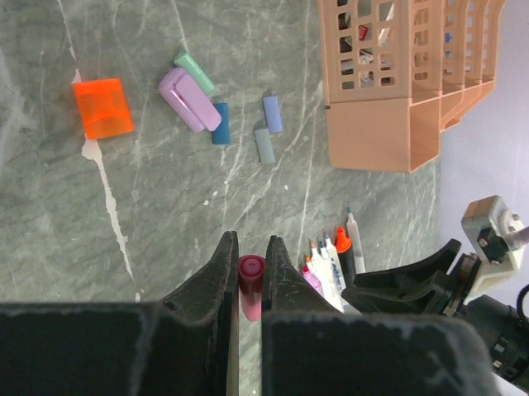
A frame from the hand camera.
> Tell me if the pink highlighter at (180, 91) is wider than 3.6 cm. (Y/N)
N
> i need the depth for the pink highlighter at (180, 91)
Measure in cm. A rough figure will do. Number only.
23
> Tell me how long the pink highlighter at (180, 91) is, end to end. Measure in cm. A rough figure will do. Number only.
5
